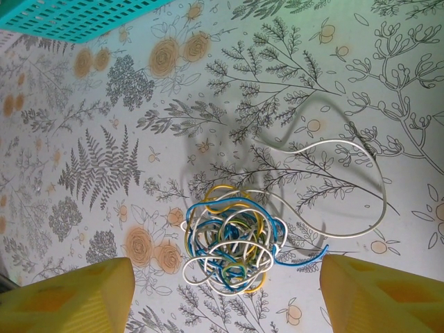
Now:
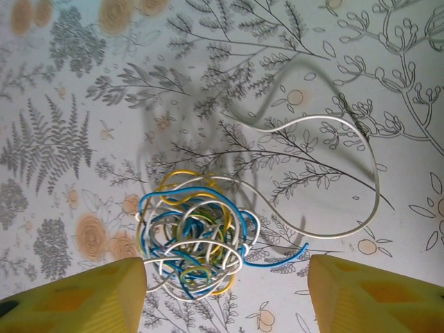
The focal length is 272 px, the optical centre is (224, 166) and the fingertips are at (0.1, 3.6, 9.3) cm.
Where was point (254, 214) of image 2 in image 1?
[283, 221]
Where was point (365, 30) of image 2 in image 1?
[368, 73]
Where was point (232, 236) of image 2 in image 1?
[264, 240]
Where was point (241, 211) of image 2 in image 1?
[272, 218]
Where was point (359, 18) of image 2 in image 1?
[362, 63]
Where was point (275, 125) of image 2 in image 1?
[297, 148]
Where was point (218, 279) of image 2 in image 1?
[253, 275]
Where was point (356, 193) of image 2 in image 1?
[367, 202]
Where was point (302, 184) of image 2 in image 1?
[321, 196]
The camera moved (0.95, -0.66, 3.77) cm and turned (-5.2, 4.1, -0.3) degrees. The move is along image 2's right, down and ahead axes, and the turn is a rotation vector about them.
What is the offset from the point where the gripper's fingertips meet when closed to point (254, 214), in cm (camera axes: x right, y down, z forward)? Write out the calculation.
Match in image 1: (283, 221)
Lens distortion: small
With the camera's turn undone = (283, 221) rotated by (5.2, -4.1, 0.3) degrees = (262, 195)
Disparity in y = 195 - 214 = -19 px
Pixels from centre = 195 - 166 = 29 px
Depth = (focal length * move down - pixels from centre * move ahead) / disparity = (272 * (-0.66) - 29 * 3.77) / (-19) = (-179.52 - 109.33) / (-19) = -288.85 / (-19) = 15.2 cm
Right of the camera = (x - centre x) * depth / focal length = (254 - 224) * 15.2 / 272 = 1.7 cm
Down from the camera = (y - centre y) * depth / focal length = (214 - 166) * 15.2 / 272 = 2.7 cm
From the fingertips = (right, down, depth) - fingertips = (1.7, 2.7, 15.2) - (0.1, 3.6, 9.3) = (1.6, -0.9, 5.9) cm
Would closing now pinch that exact spot? no
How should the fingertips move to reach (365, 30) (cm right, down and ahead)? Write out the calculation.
Match in image 1: (368, 73)
Lens distortion: small
With the camera's turn undone = (368, 73) rotated by (5.2, -4.1, 0.3) degrees = (349, 49)
Disparity in y = 49 - 30 = 19 px
Pixels from centre = 49 - 166 = -117 px
Depth = (focal length * move down - pixels from centre * move ahead) / disparity = (272 * (-0.66) - (-117) * 3.77) / 19 = (-179.52 - (-441.09)) / 19 = 261.57 / 19 = 13.8 cm
Right of the camera = (x - centre x) * depth / focal length = (365 - 224) * 13.8 / 272 = 7.2 cm
Down from the camera = (y - centre y) * depth / focal length = (30 - 166) * 13.8 / 272 = -6.9 cm
From the fingertips = (right, down, depth) - fingertips = (7.2, -6.9, 13.8) - (0.1, 3.6, 9.3) = (7.1, -10.5, 4.5) cm
Would closing now pinch that exact spot? no
